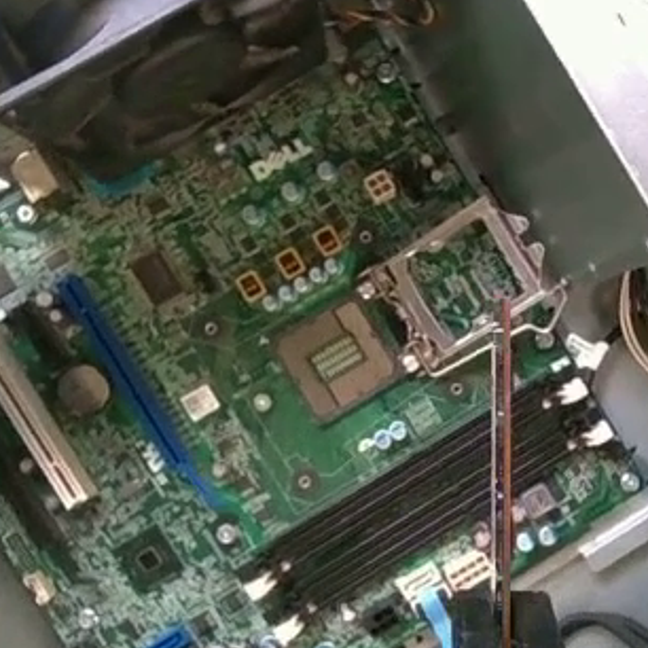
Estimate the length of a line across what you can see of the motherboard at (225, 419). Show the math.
Real size ≈ 24.9 cm
Edges: (3, 544), (535, 246)
Size in pixels = √((535 - 3)² + (544 - 246)²) = 610 px
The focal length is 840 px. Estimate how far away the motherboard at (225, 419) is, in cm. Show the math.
Distance = focal length × real size / size in pixels = 840 × 24.9 / 610 = 34.3 cm
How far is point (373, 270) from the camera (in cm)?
34.7
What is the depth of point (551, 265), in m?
0.338
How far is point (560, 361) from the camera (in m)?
0.358
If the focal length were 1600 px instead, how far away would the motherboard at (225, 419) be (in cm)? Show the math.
Distance = focal length × real size / size in pixels = 1600 × 24.9 / 610 = 65.3 cm
